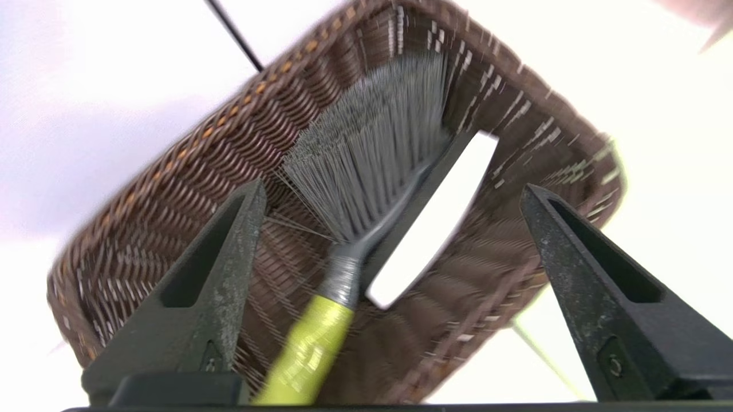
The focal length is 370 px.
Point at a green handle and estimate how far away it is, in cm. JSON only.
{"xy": [301, 368], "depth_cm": 20.4}
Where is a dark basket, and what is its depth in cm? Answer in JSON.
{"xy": [410, 342], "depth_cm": 21.4}
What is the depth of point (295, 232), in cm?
30.5
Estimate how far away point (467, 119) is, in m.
0.265
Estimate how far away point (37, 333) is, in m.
0.289
